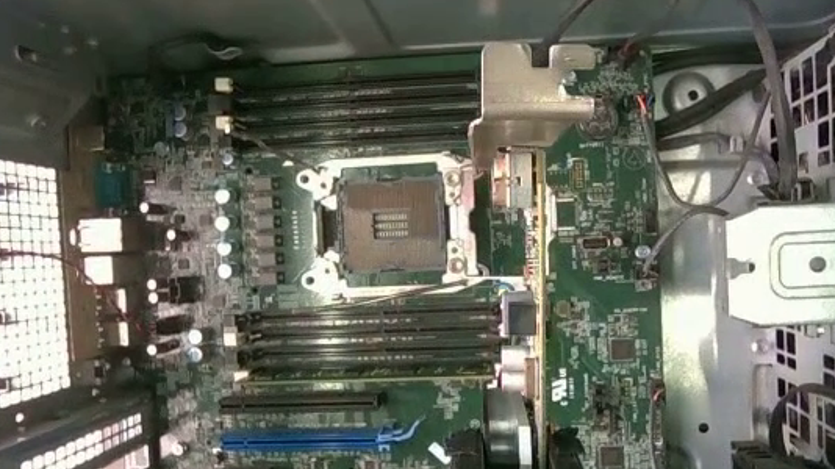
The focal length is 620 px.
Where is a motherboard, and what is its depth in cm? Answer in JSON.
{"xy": [338, 293], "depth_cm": 34.0}
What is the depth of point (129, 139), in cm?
34.8
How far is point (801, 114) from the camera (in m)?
0.298
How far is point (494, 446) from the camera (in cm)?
13.8
